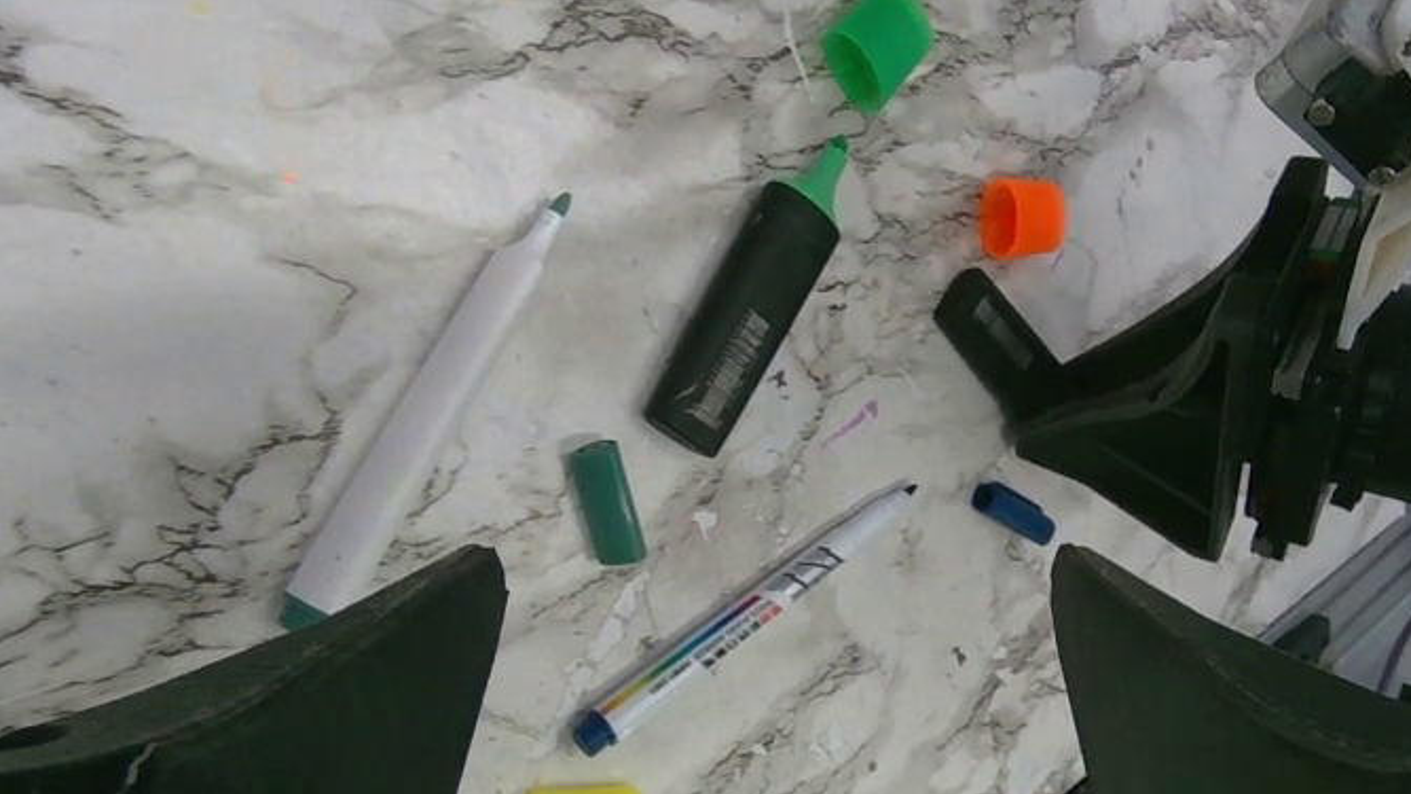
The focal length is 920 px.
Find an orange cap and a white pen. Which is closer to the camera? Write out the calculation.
Orange cap: pixel (1024, 204), depth ≈ 31.5 cm
White pen: pixel (333, 581), depth ≈ 18.7 cm
Comparison: 18.7 < 31.5
Closer: white pen
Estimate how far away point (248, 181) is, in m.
0.176
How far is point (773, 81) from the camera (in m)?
0.256
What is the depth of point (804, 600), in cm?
28.7
